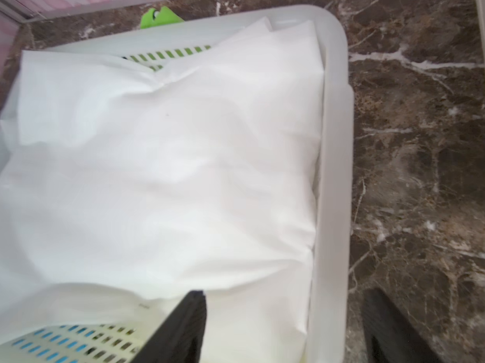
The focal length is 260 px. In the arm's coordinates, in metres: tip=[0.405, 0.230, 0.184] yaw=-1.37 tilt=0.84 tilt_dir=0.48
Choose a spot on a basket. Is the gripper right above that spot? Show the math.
Basket: at (74, 357)
Where the gripper would land: (313, 287)
Error right in the picture ≈ -0.183 m
Error up in the picture ≈ -0.053 m
Picture right, in the arm's axes = (cos(yaw), sin(yaw)) = (cos(-1.37), sin(-1.37)) = (0.199, -0.980)
Picture up, in the arm's axes = (-sin(yaw), cos(yaw)) = (0.980, 0.199)
Move = error right · picture right + error up · picture up = -0.183 · (0.199, -0.980) + (-0.053) · (0.980, 0.199) = (-0.088, 0.169) m
Target = tip + move = (0.405, 0.230) + (-0.088, 0.169) = (0.317, 0.399) m
Length of the move = √((-0.088)² + 0.169²) = 0.191 m
Lined up (within 0.02 m)? 0.191 ≥ 0.02, so no
